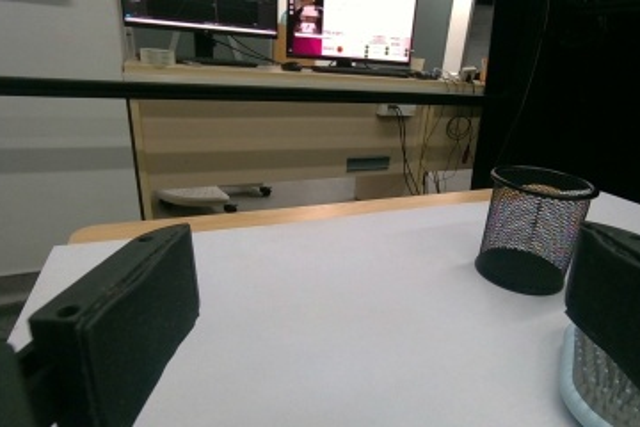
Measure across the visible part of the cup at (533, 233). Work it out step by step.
True size ~ 12.5 cm
Edge pixels: (522, 293), (547, 169)
Apparent size = sqrt((547 - 522)**2 + (293 - 169)**2) = 126 px
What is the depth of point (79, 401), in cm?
5.5
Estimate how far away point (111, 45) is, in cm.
114.9
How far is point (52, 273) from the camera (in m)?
0.326
